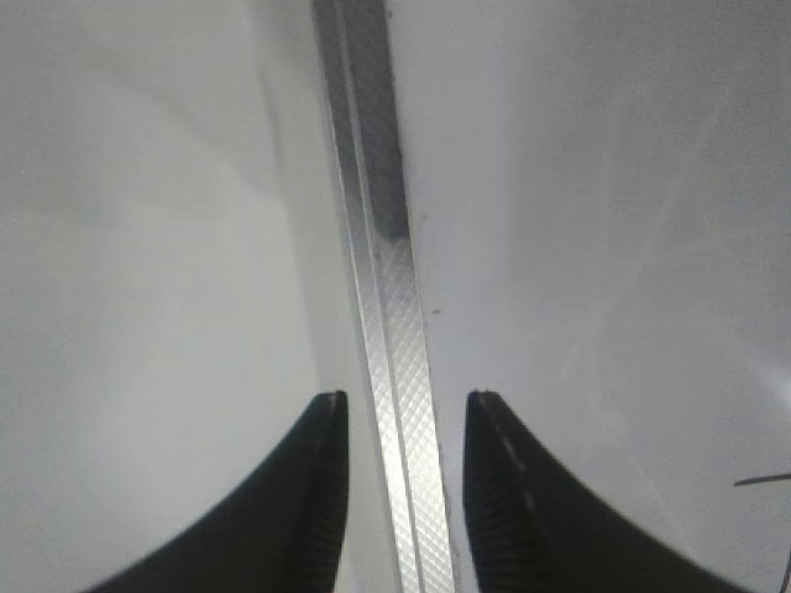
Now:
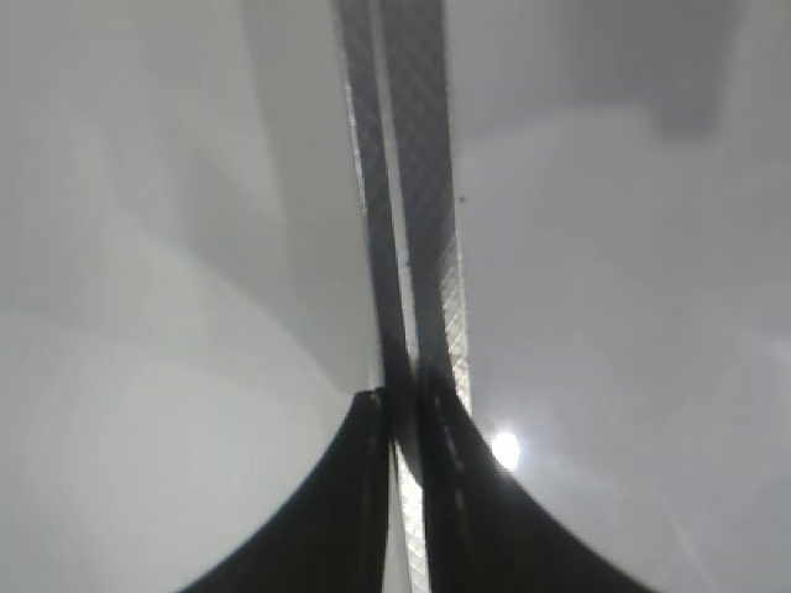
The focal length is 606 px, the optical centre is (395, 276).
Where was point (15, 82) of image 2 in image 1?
out of view
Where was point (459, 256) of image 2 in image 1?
[404, 64]
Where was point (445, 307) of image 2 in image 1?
[394, 108]
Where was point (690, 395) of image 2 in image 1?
[588, 193]
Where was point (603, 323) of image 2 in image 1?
[517, 127]
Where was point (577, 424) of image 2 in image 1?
[502, 218]
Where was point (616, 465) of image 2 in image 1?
[534, 256]
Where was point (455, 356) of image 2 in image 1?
[403, 153]
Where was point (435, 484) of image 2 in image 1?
on the gripper
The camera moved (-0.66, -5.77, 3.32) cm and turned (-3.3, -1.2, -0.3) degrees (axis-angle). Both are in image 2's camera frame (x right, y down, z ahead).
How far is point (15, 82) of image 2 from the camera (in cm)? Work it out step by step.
Same point in image 1: out of view, so can't triangulate
Depth by eye ~ 10.3 cm
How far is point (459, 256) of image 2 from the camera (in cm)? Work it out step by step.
Same point in image 1: (404, 64)
Lens distortion: small
With the camera's turn undone = (404, 64) rotated by (3.3, 1.2, 0.3) degrees = (418, 24)
Parallax in y = 24 - 256 = -232 px
Pixels from centre = 24 - 276 = -252 px
Depth = (focal length * move down - pixels from centre * move ahead) / parallax = (606 * (-5.77) - (-252) * 3.32) / (-232) = (-3496.62 - (-836.64)) / (-232) = -2659.98 / (-232) = 11.5 cm
